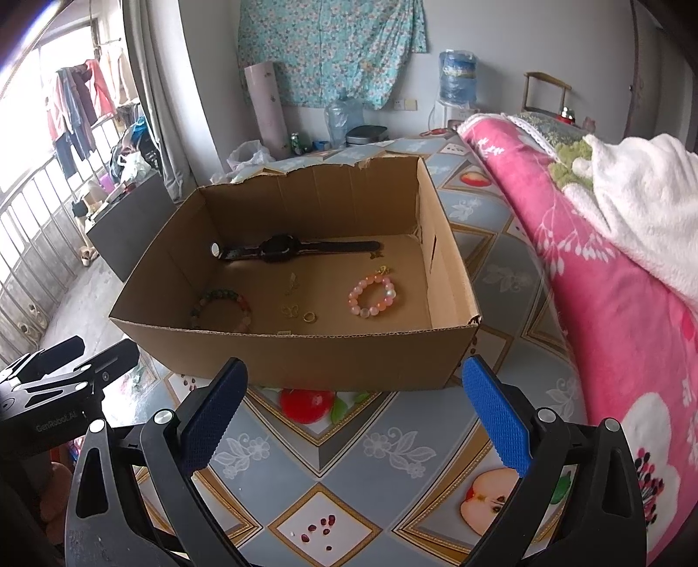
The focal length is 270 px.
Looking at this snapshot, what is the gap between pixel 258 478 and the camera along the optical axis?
0.610ft

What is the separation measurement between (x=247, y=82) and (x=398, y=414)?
6.829ft

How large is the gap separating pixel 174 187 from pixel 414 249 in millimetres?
1780

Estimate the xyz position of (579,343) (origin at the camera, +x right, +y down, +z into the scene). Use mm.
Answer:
(235, 58, 202)

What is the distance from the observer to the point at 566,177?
1.030 ft

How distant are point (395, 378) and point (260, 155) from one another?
172.6 cm

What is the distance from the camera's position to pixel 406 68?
1.41m

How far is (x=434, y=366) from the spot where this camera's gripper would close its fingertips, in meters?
0.07

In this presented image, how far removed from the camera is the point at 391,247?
339mm

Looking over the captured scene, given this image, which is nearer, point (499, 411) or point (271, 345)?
point (499, 411)

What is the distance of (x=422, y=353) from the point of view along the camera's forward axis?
152 millimetres

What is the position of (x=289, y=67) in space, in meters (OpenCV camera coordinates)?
(-0.470, -1.592, 1.427)

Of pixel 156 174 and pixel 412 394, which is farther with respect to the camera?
pixel 156 174

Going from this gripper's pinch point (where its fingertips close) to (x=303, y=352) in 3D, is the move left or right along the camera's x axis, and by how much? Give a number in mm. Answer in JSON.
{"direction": "left", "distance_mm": 32}

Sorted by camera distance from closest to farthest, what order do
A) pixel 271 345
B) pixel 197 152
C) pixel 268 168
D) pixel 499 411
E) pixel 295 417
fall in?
pixel 499 411 < pixel 271 345 < pixel 295 417 < pixel 268 168 < pixel 197 152

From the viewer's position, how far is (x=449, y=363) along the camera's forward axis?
6.48 inches

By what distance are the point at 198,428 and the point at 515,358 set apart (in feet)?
0.82

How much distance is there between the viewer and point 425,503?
0.16 metres

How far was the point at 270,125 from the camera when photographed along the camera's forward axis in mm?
1607

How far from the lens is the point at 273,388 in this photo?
24.4cm

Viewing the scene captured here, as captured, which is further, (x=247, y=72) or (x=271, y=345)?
(x=247, y=72)

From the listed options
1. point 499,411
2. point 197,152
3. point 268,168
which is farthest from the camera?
point 197,152

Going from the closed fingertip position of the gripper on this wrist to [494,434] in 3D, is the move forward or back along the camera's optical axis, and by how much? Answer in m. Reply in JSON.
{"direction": "back", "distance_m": 0.057}

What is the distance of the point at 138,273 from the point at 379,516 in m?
0.32

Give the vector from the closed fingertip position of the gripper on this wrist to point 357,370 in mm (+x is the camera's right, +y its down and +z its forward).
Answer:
(1, 22, 53)

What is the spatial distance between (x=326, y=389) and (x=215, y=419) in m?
0.16

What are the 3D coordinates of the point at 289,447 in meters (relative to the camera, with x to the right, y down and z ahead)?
(-0.058, 0.144, 0.206)
